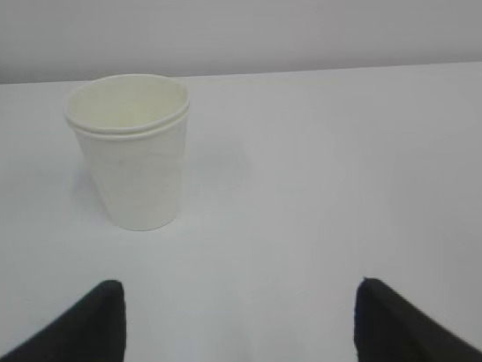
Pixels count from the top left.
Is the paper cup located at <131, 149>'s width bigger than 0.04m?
yes

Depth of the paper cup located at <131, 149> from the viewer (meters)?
Approximately 0.25m.

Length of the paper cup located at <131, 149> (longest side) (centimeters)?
It measures roughly 10cm.

